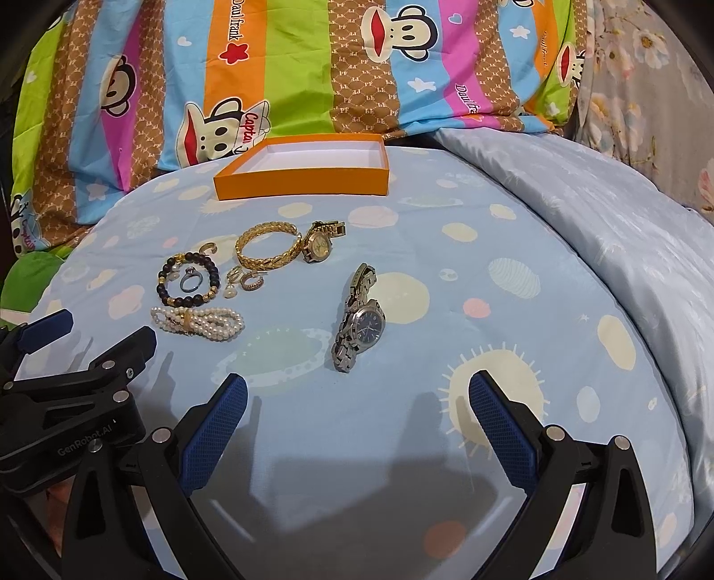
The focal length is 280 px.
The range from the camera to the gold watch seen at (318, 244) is 21 centimetres.
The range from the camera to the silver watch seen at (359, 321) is 15 centimetres.
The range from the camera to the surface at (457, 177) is 35 centimetres.
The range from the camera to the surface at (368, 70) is 46 centimetres.
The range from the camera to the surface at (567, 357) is 14 centimetres.
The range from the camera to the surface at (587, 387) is 13 centimetres.
